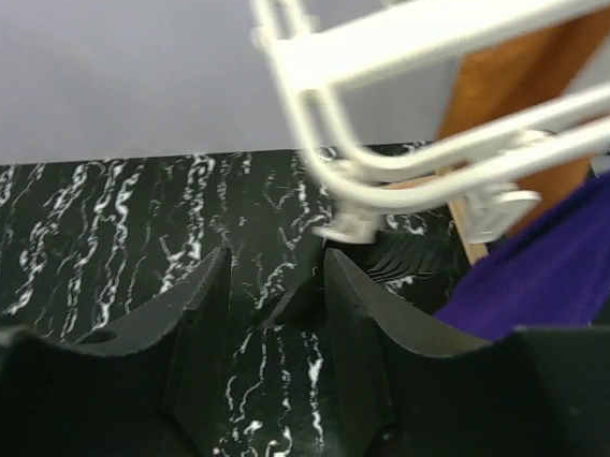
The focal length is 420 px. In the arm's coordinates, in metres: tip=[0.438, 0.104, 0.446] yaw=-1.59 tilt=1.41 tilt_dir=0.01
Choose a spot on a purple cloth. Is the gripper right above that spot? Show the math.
Purple cloth: at (552, 275)
Going straight down, the gripper lands at: (351, 397)
Error right in the image: about 0.140 m
Error up in the image: about 0.030 m
Image right, in the arm's axes = (cos(yaw), sin(yaw)) = (cos(-1.59), sin(-1.59)) = (-0.019, -1.000)
Image up, in the arm's axes = (-sin(yaw), cos(yaw)) = (1.000, -0.019)
Move = error right * image right + error up * image up = 0.140 * (-0.019, -1.000) + 0.030 * (1.000, -0.019) = (0.027, -0.141) m
Target = tip + move = (0.438, 0.104) + (0.027, -0.141) = (0.465, -0.037) m
Distance to move = sqrt(0.027^2 + (-0.141)^2) = 0.144 m
Lined up (within 0.02 m)? 0.144 >= 0.02, so no
